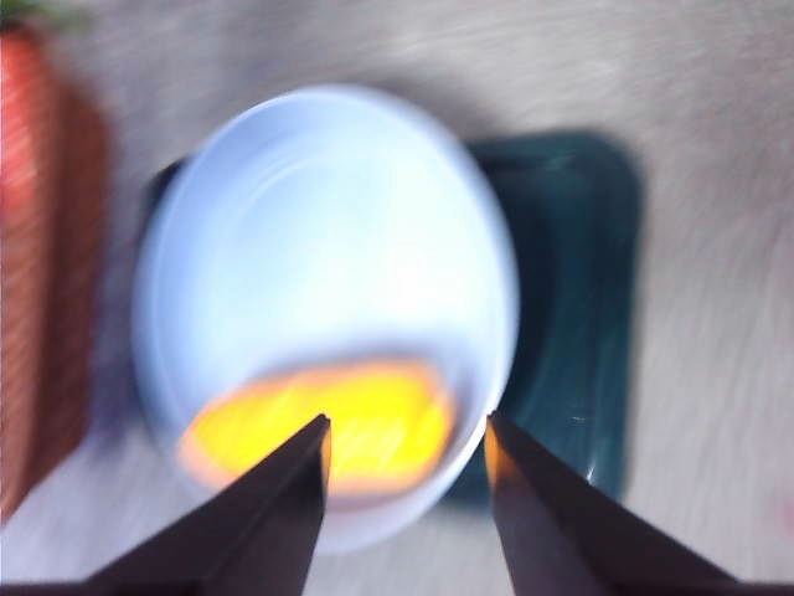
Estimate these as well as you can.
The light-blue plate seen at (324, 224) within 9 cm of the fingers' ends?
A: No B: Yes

A

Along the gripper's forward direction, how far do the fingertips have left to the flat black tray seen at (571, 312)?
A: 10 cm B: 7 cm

A

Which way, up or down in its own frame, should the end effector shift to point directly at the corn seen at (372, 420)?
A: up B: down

B

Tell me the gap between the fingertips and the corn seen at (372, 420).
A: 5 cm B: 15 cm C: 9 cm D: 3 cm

C

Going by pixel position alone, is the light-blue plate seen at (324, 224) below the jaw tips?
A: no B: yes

A

